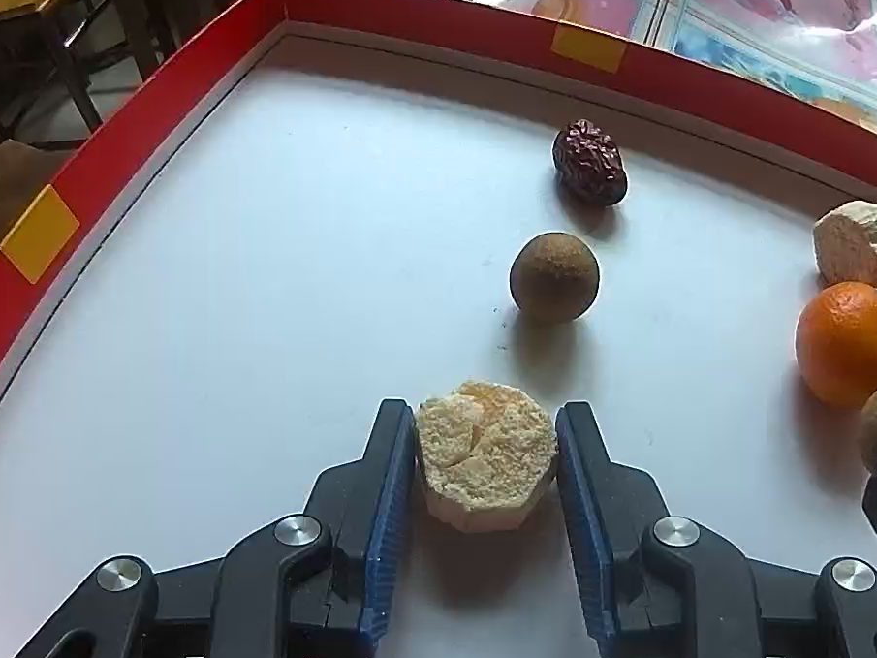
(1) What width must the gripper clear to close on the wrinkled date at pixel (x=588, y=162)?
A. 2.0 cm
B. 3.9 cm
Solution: A
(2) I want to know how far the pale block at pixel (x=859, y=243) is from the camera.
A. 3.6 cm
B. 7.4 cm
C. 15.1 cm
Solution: C
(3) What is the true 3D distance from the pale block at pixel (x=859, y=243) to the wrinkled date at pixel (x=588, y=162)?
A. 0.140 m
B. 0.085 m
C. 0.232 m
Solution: B
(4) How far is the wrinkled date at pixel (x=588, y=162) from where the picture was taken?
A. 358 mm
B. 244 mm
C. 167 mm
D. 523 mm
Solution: C
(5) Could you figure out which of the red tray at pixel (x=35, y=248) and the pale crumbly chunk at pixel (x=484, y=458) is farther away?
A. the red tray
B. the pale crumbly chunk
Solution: A
